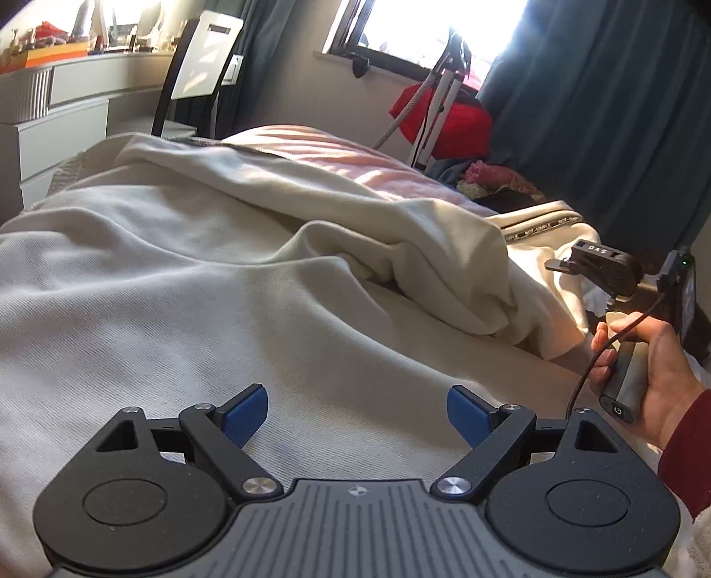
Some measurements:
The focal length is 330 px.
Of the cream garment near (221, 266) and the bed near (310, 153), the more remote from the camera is the bed.
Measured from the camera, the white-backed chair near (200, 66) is eighty-five centimetres away.
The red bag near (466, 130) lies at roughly one hundred nine centimetres from the camera.
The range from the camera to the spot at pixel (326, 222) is twenty-three centimetres.
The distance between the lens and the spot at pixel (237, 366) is seventeen centimetres.
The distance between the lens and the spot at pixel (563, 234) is forty centimetres.
